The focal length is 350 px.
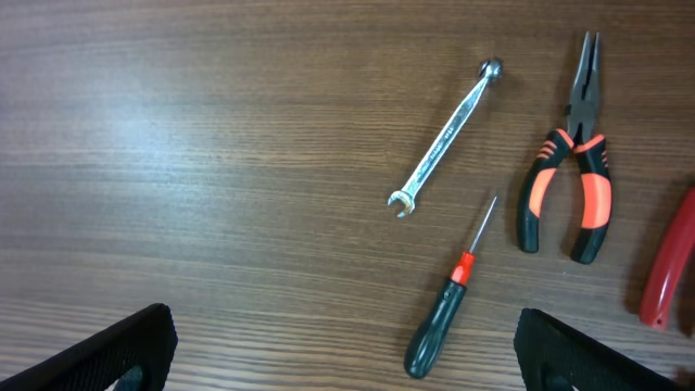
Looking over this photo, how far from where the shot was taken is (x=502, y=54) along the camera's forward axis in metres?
0.270

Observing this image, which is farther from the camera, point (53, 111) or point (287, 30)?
point (53, 111)

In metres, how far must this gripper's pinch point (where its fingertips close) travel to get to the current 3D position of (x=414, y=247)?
0.186

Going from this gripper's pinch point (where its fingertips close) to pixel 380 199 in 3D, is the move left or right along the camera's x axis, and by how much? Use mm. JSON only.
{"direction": "right", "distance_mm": 29}

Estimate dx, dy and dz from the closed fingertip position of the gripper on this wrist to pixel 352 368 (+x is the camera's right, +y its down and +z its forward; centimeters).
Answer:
(0.7, 10.1, 18.0)

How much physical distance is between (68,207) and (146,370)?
12.06 inches

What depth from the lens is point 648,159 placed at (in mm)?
253

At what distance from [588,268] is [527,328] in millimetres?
213

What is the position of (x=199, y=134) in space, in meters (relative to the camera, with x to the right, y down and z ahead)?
(-0.124, -0.052, 0.300)

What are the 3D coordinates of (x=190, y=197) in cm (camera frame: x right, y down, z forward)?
(-13.0, 0.2, 29.8)

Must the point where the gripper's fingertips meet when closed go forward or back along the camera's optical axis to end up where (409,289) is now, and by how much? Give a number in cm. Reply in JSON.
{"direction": "forward", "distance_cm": 17.7}

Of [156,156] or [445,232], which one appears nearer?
[445,232]

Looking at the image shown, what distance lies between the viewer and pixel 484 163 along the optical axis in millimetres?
268

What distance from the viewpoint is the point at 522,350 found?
0.092 m

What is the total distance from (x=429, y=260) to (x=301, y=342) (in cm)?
12.1

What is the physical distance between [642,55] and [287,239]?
0.988ft

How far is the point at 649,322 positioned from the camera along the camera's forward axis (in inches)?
9.34

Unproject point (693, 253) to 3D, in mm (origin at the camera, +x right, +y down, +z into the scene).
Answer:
(246, 42, 246)

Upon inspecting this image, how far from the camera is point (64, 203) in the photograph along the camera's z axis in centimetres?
31.4

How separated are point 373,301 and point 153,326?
8.20 inches

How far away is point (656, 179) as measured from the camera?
0.826 ft

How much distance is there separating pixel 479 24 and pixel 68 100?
0.363 metres

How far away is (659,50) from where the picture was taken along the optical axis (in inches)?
10.07

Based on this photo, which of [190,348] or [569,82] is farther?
[190,348]

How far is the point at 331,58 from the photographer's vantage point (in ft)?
0.944
